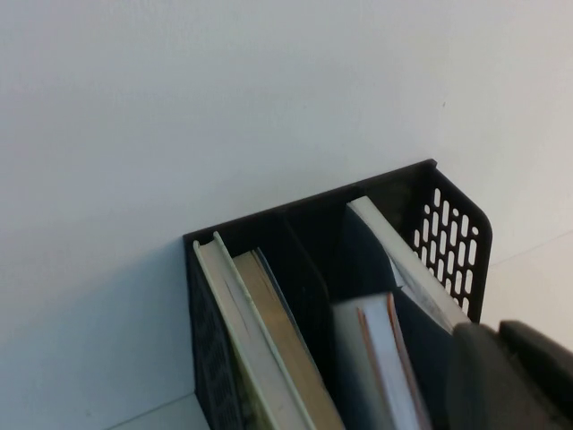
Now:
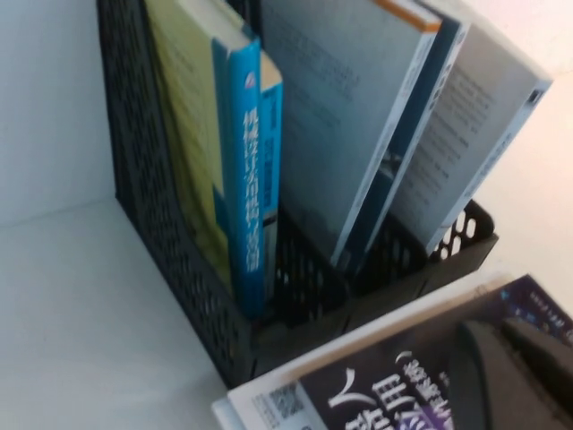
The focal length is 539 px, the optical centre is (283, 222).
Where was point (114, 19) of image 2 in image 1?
[204, 323]
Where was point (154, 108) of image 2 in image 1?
[236, 408]
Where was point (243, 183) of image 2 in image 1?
out of view
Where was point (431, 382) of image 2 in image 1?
out of view
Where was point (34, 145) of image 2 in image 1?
[130, 376]
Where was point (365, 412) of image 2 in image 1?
out of view
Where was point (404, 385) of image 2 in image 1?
out of view
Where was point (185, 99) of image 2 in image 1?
[264, 425]
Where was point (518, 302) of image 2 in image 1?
out of view
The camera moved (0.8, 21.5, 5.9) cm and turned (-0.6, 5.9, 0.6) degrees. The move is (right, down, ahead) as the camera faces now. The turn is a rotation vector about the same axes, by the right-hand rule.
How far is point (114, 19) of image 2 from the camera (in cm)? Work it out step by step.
In image 1: (204, 323)
Lens distortion: small
With the camera's turn undone = (204, 323) rotated by (0.6, -5.9, -0.6) degrees = (148, 320)
Parallax in y = 320 - 19 = 301 px
Pixels from centre = 320 - 222 = 98 px
Depth = (focal length * move down - pixels from centre * move ahead) / parallax = (539 * 21.5 - 98 * 5.9) / 301 = (11588.5 - 578.2) / 301 = 11010.3 / 301 = 36.6 cm
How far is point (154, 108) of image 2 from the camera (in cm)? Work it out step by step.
In image 1: (236, 408)
Lens distortion: small
With the camera's turn undone = (236, 408) rotated by (0.6, -5.9, -0.6) degrees = (182, 405)
Parallax in y = 405 - 108 = 297 px
Pixels from centre = 405 - 222 = 183 px
Depth = (focal length * move down - pixels from centre * move ahead) / parallax = (539 * 21.5 - 183 * 5.9) / 297 = (11588.5 - 1079.7) / 297 = 10508.8 / 297 = 35.4 cm
